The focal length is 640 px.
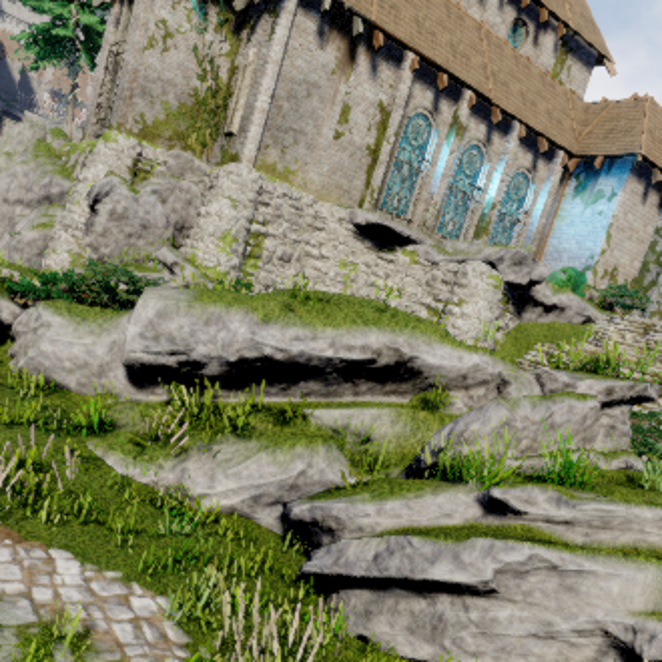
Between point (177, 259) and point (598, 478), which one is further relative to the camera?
point (177, 259)

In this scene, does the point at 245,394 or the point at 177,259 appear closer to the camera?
the point at 245,394

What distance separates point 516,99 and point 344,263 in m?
10.8

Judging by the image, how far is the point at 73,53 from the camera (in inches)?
1223

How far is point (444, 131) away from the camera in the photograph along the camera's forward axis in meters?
25.9

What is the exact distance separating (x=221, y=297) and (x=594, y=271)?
67.5 feet

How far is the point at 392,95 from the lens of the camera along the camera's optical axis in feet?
79.3

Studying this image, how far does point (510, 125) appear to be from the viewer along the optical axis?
90.9ft

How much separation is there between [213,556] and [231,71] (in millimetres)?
19703

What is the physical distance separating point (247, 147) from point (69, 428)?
537 inches

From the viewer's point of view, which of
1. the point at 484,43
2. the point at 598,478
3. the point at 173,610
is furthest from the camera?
the point at 484,43

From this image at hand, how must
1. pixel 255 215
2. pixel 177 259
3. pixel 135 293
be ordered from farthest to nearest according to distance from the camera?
1. pixel 255 215
2. pixel 177 259
3. pixel 135 293

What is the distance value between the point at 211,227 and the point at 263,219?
1965 millimetres

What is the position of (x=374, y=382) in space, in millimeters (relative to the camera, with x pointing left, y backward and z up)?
(-759, -11794, -1001)

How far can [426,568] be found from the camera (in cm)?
659

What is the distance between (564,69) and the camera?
3316 cm

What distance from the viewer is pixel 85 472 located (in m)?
9.26

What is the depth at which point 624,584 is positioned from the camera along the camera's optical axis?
6318 mm

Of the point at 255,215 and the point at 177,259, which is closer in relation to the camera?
the point at 177,259

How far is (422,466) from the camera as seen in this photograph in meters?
9.36

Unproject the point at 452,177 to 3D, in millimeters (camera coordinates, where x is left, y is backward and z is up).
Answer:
(-4628, -26460, 5748)

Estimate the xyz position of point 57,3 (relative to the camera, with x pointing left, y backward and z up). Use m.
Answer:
(11.81, -29.08, 13.75)

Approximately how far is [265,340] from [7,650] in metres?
6.85
